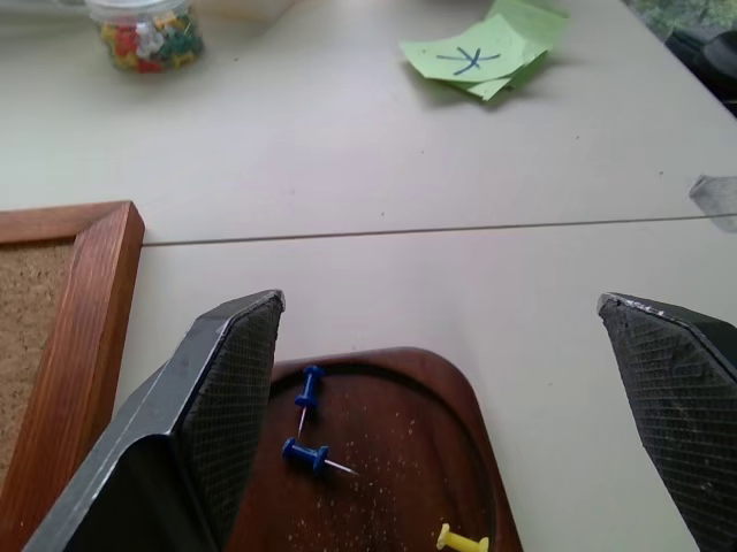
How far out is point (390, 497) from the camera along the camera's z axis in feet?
0.43

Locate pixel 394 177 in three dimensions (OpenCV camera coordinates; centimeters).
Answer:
(1.6, -4.9, 22.9)

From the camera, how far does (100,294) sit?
0.16 meters

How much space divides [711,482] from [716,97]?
1.149 feet

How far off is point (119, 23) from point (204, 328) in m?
0.27

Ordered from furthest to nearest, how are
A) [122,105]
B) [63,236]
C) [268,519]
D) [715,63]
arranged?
1. [715,63]
2. [122,105]
3. [63,236]
4. [268,519]

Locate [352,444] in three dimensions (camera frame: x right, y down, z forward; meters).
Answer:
(-0.003, 0.053, 0.141)

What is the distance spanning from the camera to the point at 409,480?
13.5 centimetres

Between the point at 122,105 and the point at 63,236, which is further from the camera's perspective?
the point at 122,105

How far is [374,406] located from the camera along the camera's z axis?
0.483 feet

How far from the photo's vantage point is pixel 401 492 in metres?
0.13

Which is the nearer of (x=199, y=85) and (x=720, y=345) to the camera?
(x=720, y=345)

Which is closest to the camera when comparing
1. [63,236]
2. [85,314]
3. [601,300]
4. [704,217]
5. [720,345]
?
[720,345]

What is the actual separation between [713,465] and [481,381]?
9.5 centimetres

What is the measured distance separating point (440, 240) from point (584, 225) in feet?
0.23

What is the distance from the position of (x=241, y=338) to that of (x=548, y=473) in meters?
0.12

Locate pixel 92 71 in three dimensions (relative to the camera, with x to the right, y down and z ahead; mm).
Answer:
(-170, -128, 281)

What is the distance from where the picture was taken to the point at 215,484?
0.07 m

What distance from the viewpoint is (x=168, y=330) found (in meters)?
0.17

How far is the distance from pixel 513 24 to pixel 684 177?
0.15 metres

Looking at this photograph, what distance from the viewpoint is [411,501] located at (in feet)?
0.43

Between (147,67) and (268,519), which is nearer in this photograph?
(268,519)

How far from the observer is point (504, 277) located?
191 mm
